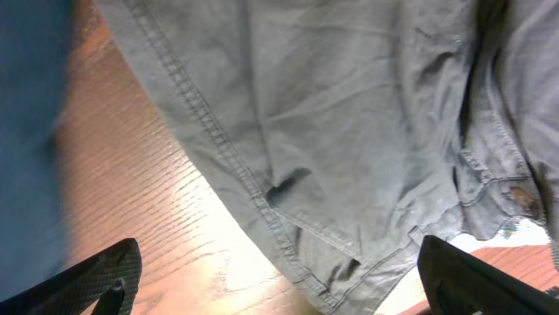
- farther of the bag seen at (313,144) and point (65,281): Bag not visible.
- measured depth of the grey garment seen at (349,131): 0.20 metres.
